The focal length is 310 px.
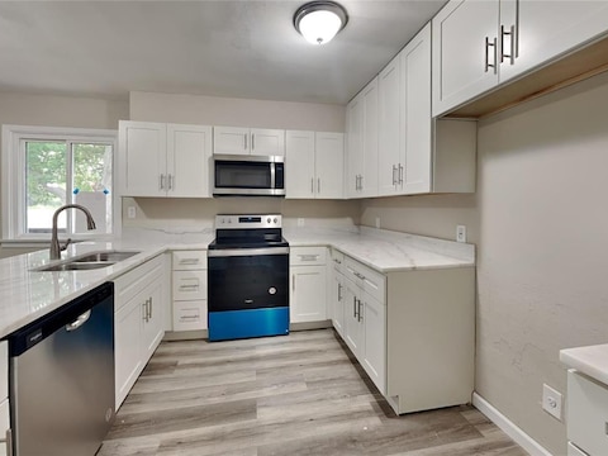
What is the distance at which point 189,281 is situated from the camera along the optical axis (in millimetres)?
2799

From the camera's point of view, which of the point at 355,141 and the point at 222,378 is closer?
the point at 222,378

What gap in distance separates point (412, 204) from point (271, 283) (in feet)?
4.75

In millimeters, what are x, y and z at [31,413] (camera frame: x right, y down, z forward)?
(-913, 619, 1001)

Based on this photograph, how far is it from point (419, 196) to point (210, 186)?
196cm

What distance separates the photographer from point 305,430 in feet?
5.63

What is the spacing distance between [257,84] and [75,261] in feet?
6.96

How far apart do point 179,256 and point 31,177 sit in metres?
2.06

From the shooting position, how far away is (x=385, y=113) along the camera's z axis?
244 centimetres

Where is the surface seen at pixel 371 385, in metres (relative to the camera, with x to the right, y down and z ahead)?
(0.47, 1.10, 2.15)

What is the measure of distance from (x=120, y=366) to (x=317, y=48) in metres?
2.46

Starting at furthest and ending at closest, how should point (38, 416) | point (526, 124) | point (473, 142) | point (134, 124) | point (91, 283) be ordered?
point (134, 124), point (473, 142), point (526, 124), point (91, 283), point (38, 416)

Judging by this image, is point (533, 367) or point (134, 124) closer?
point (533, 367)

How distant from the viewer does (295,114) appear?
11.4 feet

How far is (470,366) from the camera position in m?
1.93

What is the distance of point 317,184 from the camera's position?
131 inches

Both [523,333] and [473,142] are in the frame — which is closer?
[523,333]

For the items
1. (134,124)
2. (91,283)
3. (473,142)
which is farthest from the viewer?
(134,124)

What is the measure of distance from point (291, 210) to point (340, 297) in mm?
1247

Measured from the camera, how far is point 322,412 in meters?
1.87

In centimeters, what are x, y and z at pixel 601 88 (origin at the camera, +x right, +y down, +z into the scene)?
(119, -56, 127)

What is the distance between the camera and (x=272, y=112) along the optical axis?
11.2 feet

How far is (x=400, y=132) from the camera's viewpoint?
220cm
